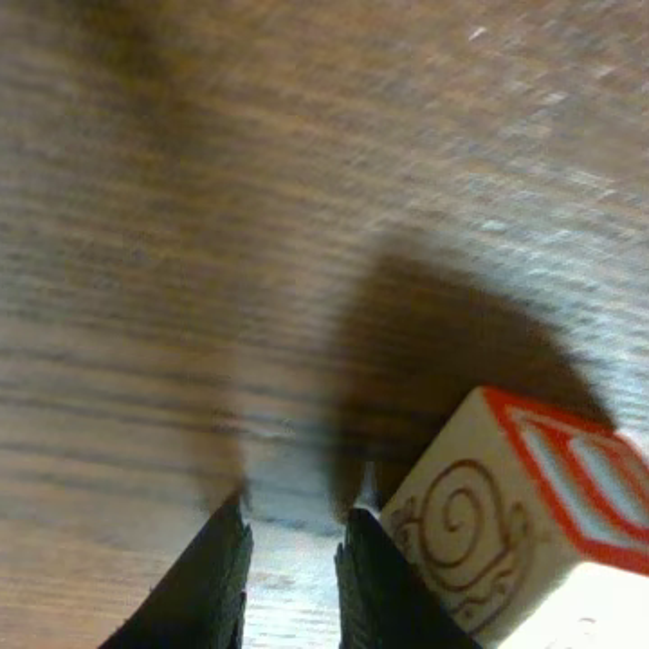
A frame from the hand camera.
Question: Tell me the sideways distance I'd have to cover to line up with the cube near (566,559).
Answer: Something like 31 mm right.

